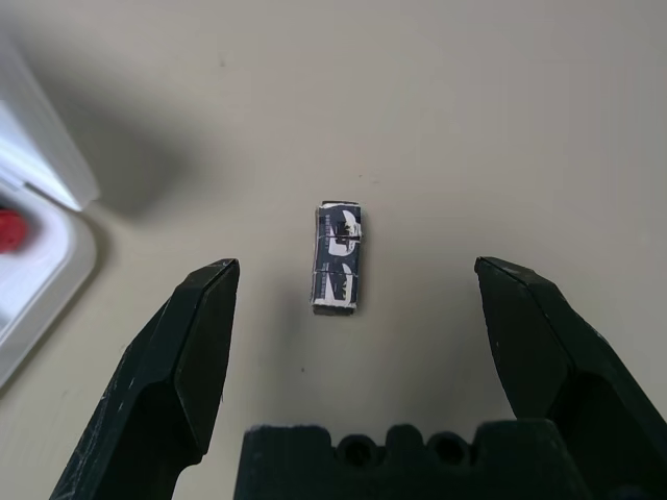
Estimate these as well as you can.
<question>Report the depth difference of the surface at x=113, y=175 with respect to the surface at x=176, y=376.
1. 3.7 inches
2. 5.3 inches</question>
<answer>1</answer>
<question>Report the depth difference of the surface at x=113, y=305 with respect to the surface at x=565, y=479.
1. 8.3 inches
2. 3.9 inches</question>
<answer>2</answer>
<question>i need the depth for the surface at x=489, y=47
1. 3.6 inches
2. 7.5 inches</question>
<answer>2</answer>
<question>At what distance from the camera does the surface at x=337, y=133 appear?
1. 3.3 inches
2. 6.9 inches</question>
<answer>2</answer>
<question>Report the depth value at the surface at x=633, y=191.
1. 4.6 inches
2. 6.9 inches</question>
<answer>2</answer>
